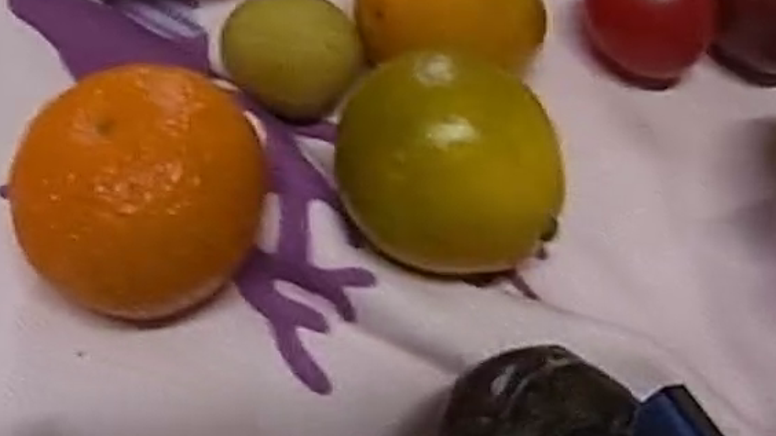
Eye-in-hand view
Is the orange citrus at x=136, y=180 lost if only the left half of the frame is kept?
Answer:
no
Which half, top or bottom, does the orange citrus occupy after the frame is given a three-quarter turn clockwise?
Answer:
bottom
